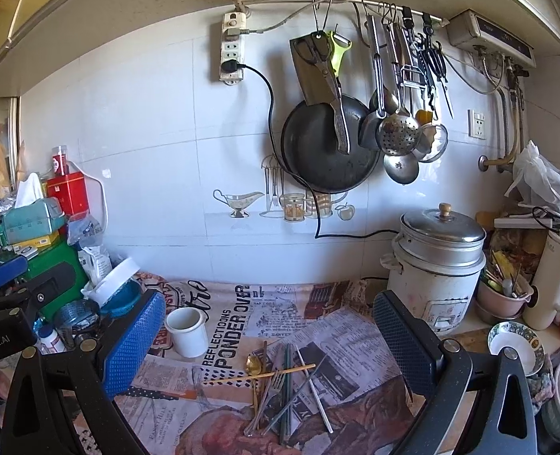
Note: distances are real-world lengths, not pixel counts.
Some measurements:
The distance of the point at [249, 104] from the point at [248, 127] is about 59 millimetres.
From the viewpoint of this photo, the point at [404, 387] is 370 millimetres away.
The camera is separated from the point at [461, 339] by 447 millimetres.
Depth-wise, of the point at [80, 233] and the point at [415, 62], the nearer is the point at [415, 62].
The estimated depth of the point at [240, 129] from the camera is 579 millimetres.
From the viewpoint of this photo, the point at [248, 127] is 577 millimetres away.
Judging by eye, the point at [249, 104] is 556 millimetres from the camera.
